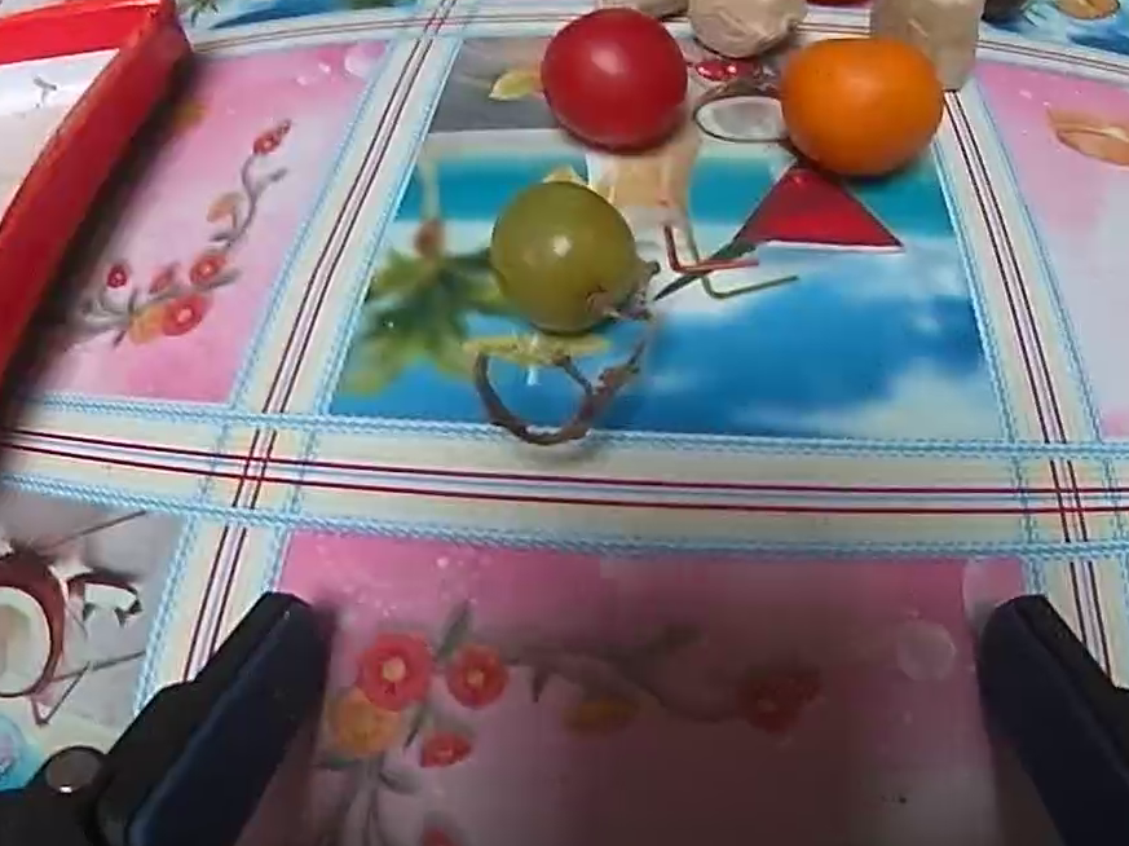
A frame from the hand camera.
More than 11mm wide: is that true of the green fruit near [565, 260]? Write 1 for yes and 0 for no.

1

